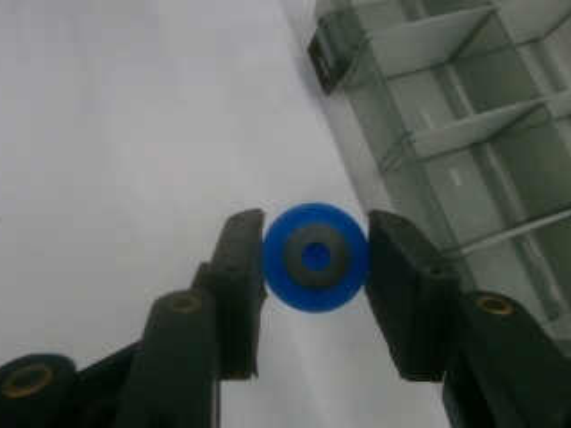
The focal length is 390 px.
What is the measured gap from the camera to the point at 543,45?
22.1 centimetres

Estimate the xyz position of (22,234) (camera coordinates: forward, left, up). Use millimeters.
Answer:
(165, 114, -9)

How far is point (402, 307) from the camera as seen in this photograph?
0.074m

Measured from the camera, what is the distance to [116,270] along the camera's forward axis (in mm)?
167

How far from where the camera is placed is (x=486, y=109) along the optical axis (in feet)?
0.645

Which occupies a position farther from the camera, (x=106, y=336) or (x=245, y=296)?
(x=106, y=336)

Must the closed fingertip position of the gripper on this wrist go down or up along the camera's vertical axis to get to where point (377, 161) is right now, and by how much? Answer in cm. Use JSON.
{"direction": "up", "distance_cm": 3.2}

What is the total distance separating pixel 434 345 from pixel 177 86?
0.168 meters

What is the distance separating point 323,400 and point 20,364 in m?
0.134

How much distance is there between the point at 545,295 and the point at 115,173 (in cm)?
21.1

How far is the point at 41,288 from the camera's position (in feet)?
0.530

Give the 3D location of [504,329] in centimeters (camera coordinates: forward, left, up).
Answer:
(6.1, -3.4, -1.8)

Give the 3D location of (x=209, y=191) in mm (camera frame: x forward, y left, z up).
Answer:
(180, 35, 10)

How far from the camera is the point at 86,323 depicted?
16.0 cm

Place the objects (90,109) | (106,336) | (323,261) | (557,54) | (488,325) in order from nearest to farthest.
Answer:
1. (488,325)
2. (323,261)
3. (106,336)
4. (90,109)
5. (557,54)

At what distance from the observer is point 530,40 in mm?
219

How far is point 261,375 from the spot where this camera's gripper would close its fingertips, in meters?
0.083

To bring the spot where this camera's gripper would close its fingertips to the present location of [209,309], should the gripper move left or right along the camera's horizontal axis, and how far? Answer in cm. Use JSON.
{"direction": "left", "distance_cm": 2.0}

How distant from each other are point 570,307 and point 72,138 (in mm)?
246

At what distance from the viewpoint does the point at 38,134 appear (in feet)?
0.579

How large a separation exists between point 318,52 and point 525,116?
0.328ft

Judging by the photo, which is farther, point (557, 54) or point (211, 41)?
point (557, 54)

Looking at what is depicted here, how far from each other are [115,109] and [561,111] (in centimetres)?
21.9

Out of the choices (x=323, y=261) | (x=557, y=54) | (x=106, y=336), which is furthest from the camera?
(x=557, y=54)

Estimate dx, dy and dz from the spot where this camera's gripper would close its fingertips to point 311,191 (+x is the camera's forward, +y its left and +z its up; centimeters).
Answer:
(7.4, -0.5, 1.7)

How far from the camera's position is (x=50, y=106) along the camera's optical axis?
0.181 metres

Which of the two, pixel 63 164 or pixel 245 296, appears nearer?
pixel 245 296
